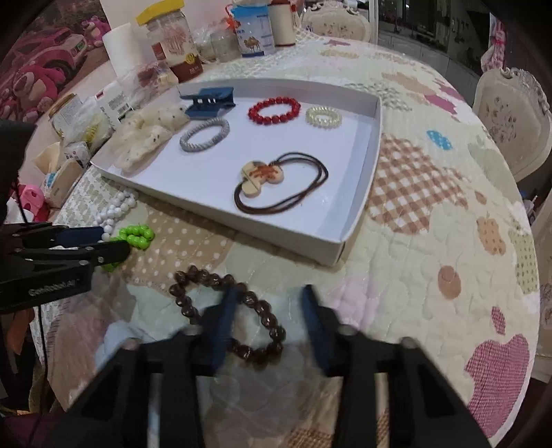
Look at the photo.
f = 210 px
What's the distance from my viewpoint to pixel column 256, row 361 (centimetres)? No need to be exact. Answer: Approx. 11 centimetres
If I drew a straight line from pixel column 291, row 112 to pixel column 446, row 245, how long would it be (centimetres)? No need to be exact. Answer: Approx. 21 centimetres
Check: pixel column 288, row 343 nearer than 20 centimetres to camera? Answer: Yes
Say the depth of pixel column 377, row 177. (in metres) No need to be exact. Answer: Approx. 0.16 metres
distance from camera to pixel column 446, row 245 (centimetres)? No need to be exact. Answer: Approx. 12 centimetres
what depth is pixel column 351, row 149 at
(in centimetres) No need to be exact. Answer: Approx. 18 centimetres
